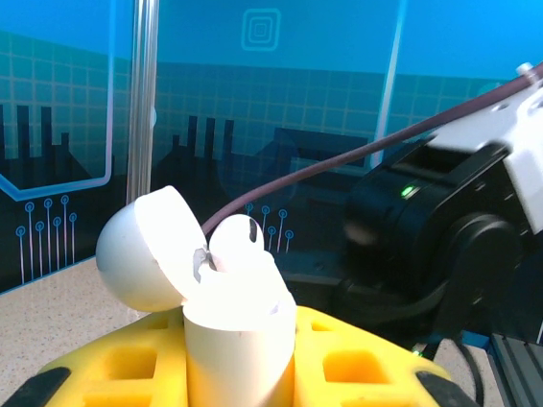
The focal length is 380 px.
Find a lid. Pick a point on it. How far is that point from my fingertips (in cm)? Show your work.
Where the fingertips would meet: pixel (241, 329), depth ≈ 9.3 cm
Lid: pixel (150, 241), depth ≈ 6.9 cm
Ahead = object depth - fingertip depth = 6.9 - 9.3 = -2.4 cm
Right of the fingertips ≈ -1.7 cm
Down from the fingertips ≈ -2.5 cm
Distance = √(ahead² + right² + down²) = √((-2.4)² + (-1.7)² + (-2.5)²) = 3.9 cm
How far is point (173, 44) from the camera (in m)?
0.787
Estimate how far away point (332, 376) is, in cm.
6.6
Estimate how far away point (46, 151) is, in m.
0.651
